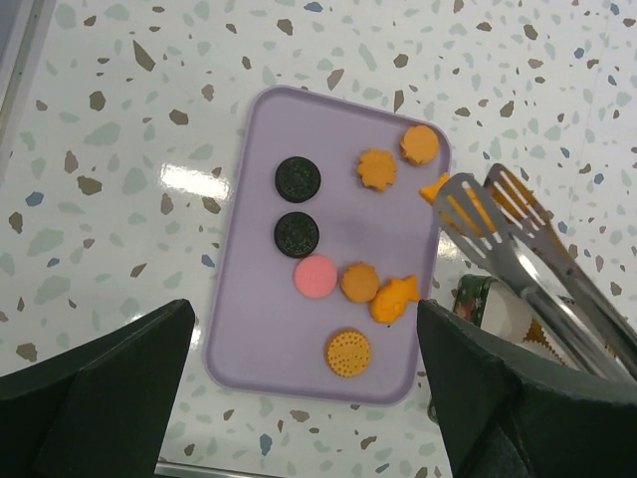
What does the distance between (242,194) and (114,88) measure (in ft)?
0.518

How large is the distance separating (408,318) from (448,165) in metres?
0.172

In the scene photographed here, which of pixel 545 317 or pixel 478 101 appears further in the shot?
pixel 478 101

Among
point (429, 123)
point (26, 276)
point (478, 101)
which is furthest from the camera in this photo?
point (478, 101)

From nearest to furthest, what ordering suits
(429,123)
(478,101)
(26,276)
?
1. (26,276)
2. (429,123)
3. (478,101)

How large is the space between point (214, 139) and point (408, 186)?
0.686 ft

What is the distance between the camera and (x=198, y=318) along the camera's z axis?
14.98 inches

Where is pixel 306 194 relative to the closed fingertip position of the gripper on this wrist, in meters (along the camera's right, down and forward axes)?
(-0.011, -0.072, 0.241)

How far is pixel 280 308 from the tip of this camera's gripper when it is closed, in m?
0.251

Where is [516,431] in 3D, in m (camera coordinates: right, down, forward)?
(0.037, 0.037, 0.075)

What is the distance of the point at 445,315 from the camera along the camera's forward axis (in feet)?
0.392

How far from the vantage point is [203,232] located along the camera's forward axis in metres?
0.383

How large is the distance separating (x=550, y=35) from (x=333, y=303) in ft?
1.372

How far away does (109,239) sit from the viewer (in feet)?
1.202

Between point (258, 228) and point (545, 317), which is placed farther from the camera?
point (258, 228)

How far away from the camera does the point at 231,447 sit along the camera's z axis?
38.3cm

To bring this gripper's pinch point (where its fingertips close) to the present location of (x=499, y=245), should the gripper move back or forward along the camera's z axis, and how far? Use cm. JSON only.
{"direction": "forward", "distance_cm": 9.6}

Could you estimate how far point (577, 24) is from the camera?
1.562 feet

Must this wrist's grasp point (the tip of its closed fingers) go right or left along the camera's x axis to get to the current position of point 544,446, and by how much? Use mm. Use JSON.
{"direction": "right", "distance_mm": 46}

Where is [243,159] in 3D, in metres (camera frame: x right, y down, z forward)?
(-0.082, -0.083, 0.390)

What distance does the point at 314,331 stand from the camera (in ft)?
1.310

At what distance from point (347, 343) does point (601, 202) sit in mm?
364

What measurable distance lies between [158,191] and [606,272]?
52.8 centimetres

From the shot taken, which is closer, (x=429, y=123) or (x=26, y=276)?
(x=26, y=276)

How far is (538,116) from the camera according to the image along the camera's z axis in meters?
0.462

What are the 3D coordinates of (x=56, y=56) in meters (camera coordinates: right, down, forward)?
(-0.253, -0.175, 0.361)

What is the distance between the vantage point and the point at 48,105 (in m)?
0.359
